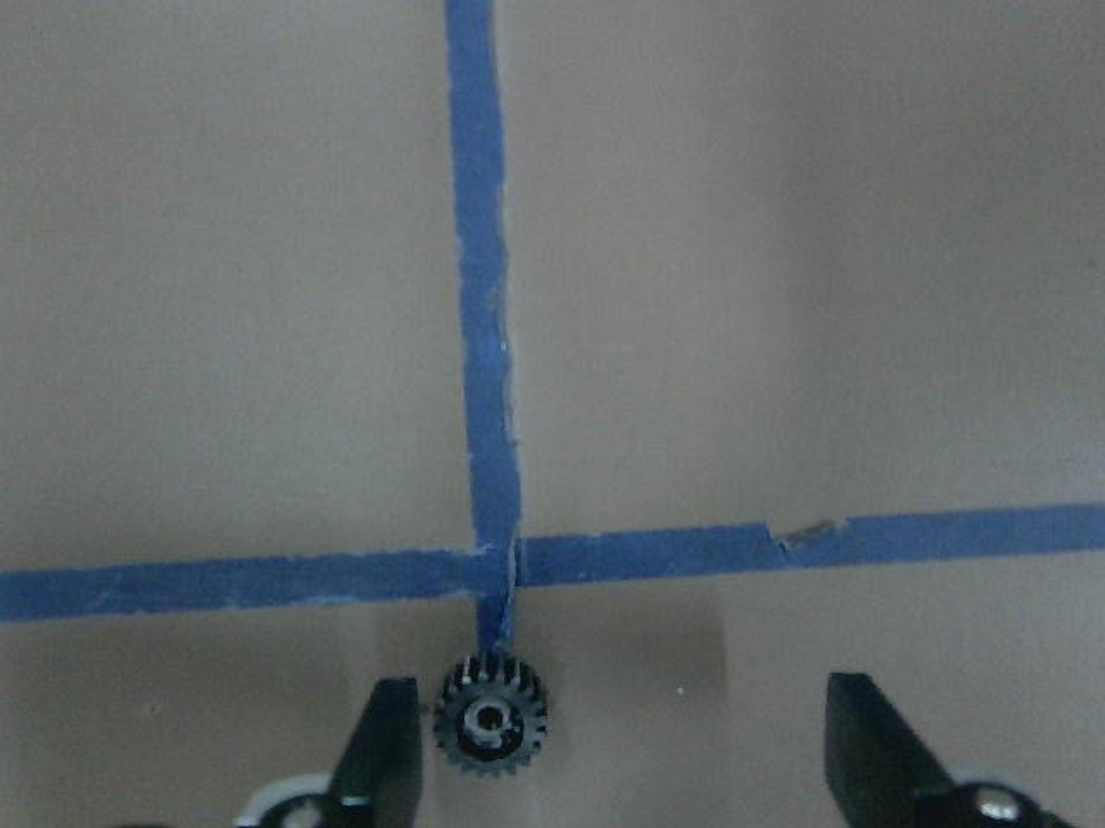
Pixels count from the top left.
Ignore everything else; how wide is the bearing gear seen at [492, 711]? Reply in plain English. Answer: The real width of the bearing gear seen at [492, 711] is roughly 2.1 centimetres.
